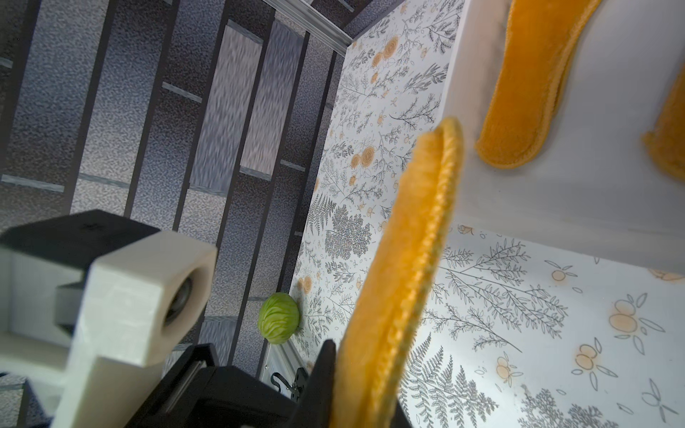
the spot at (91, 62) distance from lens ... 43.3 cm
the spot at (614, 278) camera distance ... 17.0 cm
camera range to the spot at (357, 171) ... 47.4 cm
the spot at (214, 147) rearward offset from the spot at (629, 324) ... 39.1 cm
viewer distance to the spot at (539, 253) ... 20.9 cm
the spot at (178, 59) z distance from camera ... 49.7 cm
